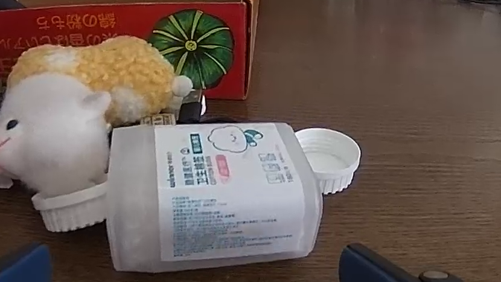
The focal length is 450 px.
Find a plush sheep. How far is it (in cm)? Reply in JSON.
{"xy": [123, 67], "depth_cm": 25.3}
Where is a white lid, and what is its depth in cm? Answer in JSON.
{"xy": [331, 151], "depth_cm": 23.3}
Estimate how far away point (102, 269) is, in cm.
19.2
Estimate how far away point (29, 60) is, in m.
0.243
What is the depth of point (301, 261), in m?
0.191
